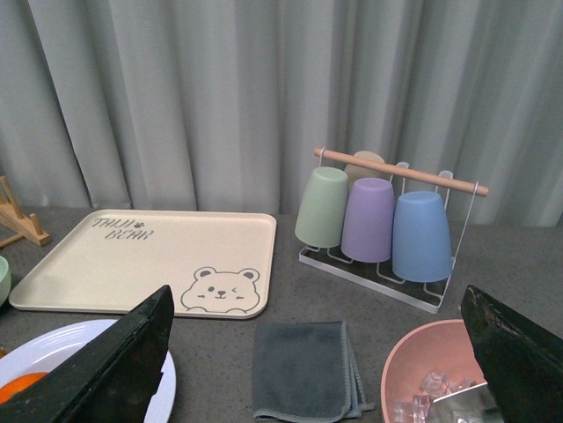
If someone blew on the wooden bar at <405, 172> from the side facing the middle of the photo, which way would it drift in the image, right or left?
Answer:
right
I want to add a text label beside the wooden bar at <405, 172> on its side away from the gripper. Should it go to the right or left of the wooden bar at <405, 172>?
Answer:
right
